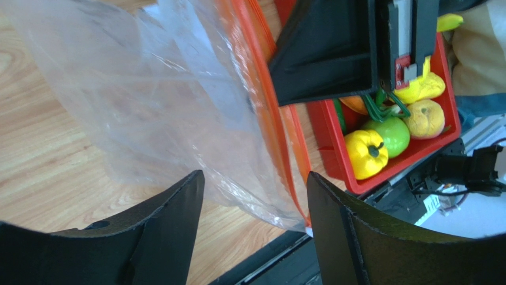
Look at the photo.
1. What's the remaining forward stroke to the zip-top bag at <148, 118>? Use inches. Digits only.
6.6
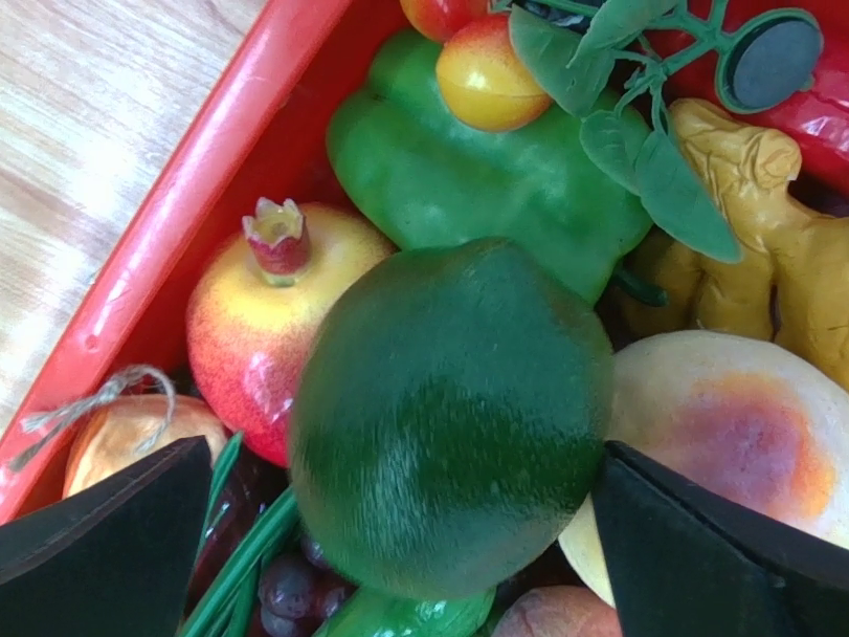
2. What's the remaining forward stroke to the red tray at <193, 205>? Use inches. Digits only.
1.8
